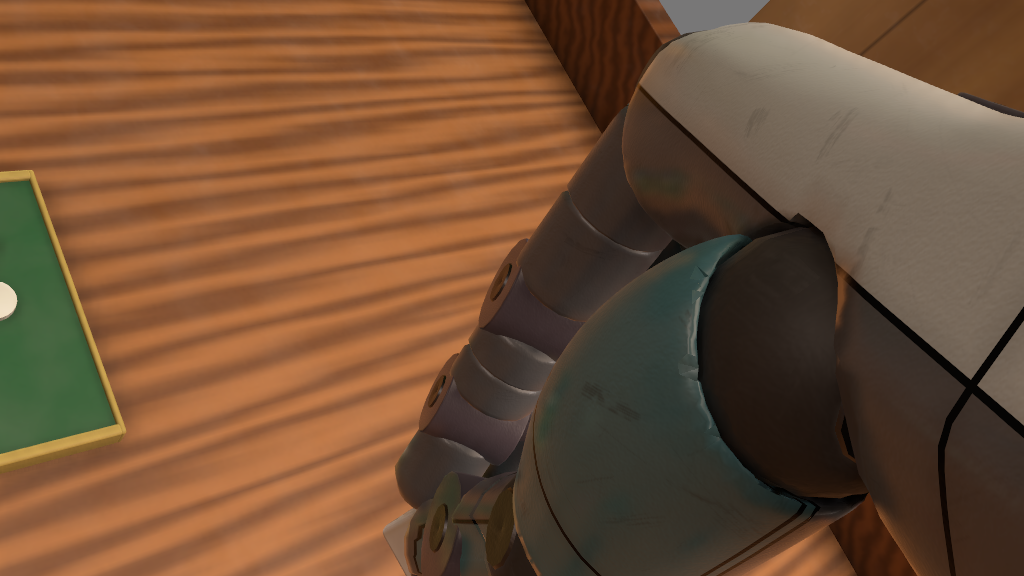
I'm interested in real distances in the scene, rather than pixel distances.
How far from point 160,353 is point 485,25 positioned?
0.533m

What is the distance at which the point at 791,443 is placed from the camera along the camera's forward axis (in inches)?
3.68

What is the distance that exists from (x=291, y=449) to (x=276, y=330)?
0.089m

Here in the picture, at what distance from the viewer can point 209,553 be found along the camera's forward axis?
54.4 centimetres

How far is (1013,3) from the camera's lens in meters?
2.285

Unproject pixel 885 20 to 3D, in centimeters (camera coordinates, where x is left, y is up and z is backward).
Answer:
(-103.2, 73.9, -252.4)

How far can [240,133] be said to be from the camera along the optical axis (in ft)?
2.354

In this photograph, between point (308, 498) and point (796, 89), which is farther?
point (308, 498)

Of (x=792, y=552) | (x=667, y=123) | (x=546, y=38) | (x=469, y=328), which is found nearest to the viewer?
(x=667, y=123)

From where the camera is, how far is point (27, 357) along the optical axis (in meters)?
0.532

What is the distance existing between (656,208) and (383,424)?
53.6 cm

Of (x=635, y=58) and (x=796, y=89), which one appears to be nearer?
(x=796, y=89)

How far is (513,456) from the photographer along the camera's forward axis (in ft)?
0.719

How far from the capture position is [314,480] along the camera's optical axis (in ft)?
1.978

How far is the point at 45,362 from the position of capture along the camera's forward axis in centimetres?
53.6

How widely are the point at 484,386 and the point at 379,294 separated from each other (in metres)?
0.526

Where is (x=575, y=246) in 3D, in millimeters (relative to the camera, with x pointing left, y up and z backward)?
(-12, 8, -173)

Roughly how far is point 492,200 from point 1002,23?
2.027m

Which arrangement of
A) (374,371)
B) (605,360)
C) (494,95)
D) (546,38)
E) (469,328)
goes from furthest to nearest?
(546,38) > (494,95) > (469,328) > (374,371) > (605,360)

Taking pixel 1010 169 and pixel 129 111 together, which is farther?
pixel 129 111

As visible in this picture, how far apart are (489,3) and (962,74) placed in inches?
73.67

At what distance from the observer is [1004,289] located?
7.7 centimetres

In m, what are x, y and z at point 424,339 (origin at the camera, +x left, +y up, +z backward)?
(0.068, -0.040, -0.711)
